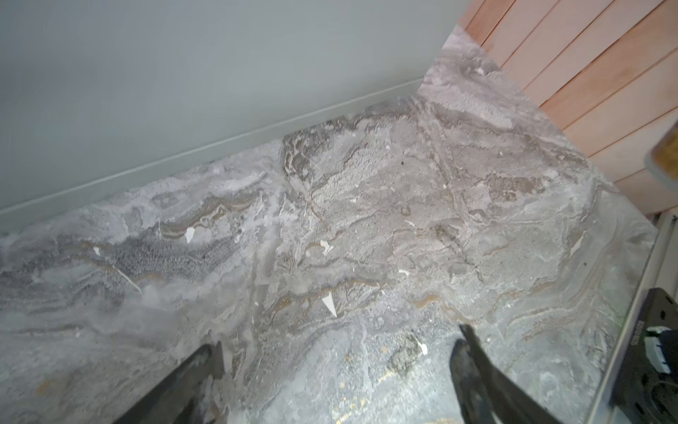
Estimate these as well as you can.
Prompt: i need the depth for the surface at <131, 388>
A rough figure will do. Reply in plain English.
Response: The camera depth at the surface at <131, 388> is 155 mm.

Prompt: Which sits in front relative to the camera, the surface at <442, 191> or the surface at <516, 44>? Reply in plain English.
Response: Comparing the surface at <442, 191> with the surface at <516, 44>, the nearer to the camera is the surface at <442, 191>.

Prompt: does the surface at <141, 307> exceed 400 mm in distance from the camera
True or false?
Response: False

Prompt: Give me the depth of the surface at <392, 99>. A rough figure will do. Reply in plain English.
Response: Judging by eye, the surface at <392, 99> is 348 mm from the camera.

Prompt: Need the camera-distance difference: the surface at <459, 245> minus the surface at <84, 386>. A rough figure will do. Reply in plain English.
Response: From the camera, the surface at <459, 245> is more distant than the surface at <84, 386> by 124 mm.

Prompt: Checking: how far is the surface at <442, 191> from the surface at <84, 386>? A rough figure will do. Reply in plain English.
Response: The actual distance between the surface at <442, 191> and the surface at <84, 386> is close to 358 mm.

